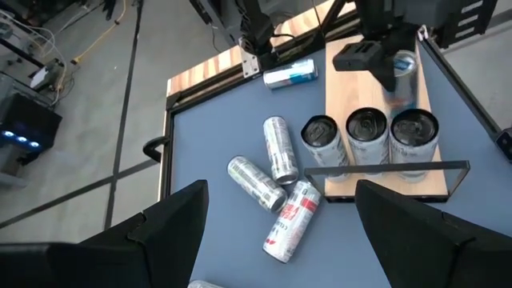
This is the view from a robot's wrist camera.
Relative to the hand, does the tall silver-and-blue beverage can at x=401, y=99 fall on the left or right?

right

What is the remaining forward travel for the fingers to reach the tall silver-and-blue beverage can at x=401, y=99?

12.4 inches

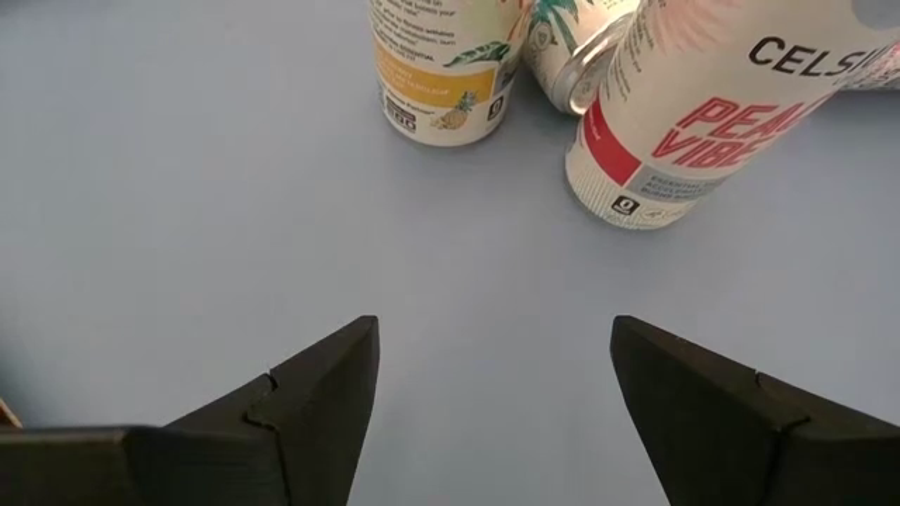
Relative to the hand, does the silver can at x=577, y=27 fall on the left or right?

right

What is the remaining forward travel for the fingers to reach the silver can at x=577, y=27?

3.6 inches

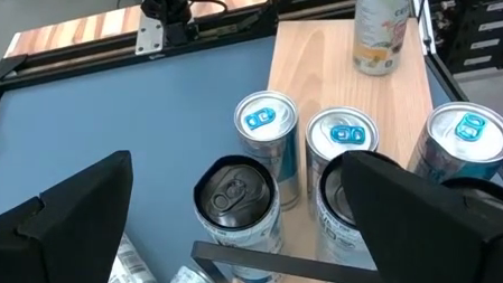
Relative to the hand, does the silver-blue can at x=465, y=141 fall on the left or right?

right

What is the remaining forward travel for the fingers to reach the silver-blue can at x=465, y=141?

5.1 inches

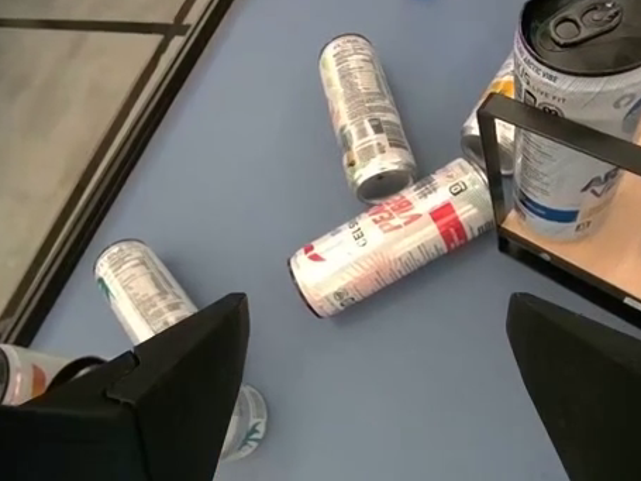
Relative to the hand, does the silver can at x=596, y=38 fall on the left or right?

right

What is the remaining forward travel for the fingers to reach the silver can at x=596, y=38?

3.1 inches

